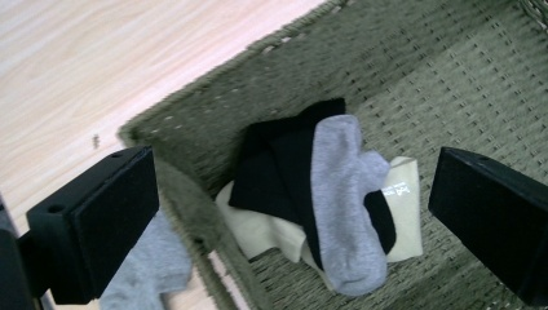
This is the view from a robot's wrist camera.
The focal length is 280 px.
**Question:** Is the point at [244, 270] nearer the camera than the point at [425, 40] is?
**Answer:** Yes.

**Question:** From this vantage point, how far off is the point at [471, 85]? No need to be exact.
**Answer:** 279 mm or so.

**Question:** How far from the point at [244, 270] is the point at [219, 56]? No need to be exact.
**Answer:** The distance is about 217 mm.

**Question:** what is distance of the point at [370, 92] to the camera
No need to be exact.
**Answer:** Around 282 mm.

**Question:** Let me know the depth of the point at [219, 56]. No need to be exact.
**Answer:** The point at [219, 56] sits about 302 mm away.

